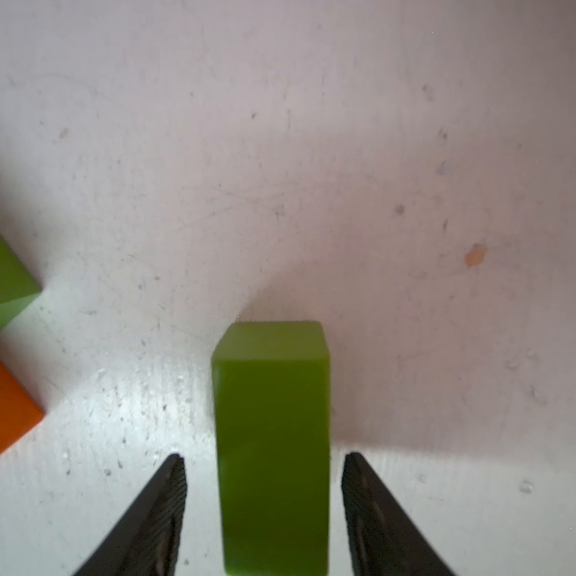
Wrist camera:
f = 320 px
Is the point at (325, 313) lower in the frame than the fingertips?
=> no
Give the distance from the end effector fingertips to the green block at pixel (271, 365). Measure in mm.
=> approx 36 millimetres
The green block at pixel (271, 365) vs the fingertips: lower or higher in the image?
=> higher
